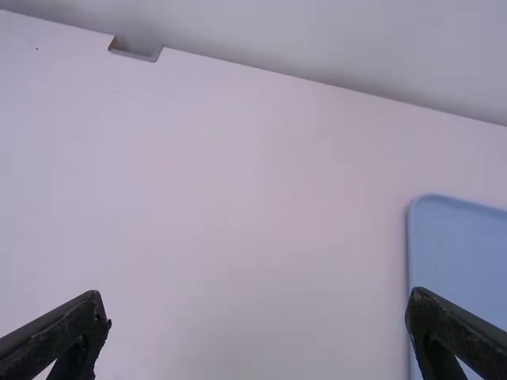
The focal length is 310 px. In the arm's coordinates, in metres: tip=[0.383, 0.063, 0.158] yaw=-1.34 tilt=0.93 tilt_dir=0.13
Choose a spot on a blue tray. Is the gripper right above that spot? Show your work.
Blue tray: at (456, 237)
Where the gripper would land: (230, 336)
Offset right in the image ~ 0.240 m
Offset up in the image ~ 0.096 m
Image right, in the arm's axes = (cos(yaw), sin(yaw)) = (cos(-1.34), sin(-1.34)) = (0.229, -0.973)
Image up, in the arm's axes = (-sin(yaw), cos(yaw)) = (0.973, 0.229)
Move = offset right * image right + offset up * image up = 0.240 * (0.229, -0.973) + 0.096 * (0.973, 0.229) = (0.148, -0.212) m
Target = tip + move = (0.383, 0.063) + (0.148, -0.212) = (0.531, -0.149) m
Distance to move = sqrt(0.148**2 + (-0.212)**2) = 0.259 m
Lined up (within 0.02 m)? 0.259 >= 0.02, so no
